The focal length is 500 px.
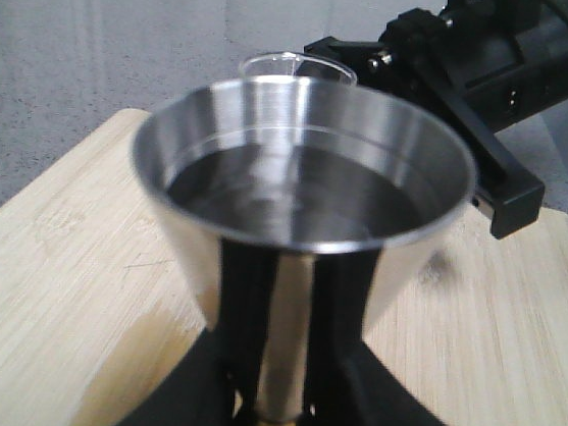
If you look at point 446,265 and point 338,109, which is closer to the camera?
point 338,109

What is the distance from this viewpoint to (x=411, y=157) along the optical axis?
7.9 centimetres

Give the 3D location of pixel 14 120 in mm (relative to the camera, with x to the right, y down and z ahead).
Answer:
(-169, -58, 315)

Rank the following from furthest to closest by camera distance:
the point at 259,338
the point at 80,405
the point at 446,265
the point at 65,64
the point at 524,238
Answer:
the point at 65,64
the point at 524,238
the point at 446,265
the point at 80,405
the point at 259,338

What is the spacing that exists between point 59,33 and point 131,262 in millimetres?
325

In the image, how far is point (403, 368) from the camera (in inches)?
7.33

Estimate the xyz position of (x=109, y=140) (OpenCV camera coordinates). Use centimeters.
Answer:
(-9.7, -4.1, 27.9)

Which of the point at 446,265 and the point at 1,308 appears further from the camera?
the point at 446,265

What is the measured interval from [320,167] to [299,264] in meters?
0.039

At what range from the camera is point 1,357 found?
164mm

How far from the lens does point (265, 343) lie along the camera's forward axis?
6.9 centimetres

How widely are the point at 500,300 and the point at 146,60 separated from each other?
13.22 inches

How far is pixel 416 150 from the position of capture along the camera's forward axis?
0.256 feet

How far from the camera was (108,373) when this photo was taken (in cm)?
16.5

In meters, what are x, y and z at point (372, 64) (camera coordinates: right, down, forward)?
(0.043, -0.072, 0.245)

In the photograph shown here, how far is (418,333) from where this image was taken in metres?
0.200

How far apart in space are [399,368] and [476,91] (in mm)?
122

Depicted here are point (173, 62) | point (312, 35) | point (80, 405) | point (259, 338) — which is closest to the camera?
point (259, 338)

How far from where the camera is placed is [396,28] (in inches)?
9.00

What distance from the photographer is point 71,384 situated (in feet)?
0.526

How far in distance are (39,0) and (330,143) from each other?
0.525m

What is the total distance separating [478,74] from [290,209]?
0.165 m

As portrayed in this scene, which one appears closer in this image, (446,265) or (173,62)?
(446,265)
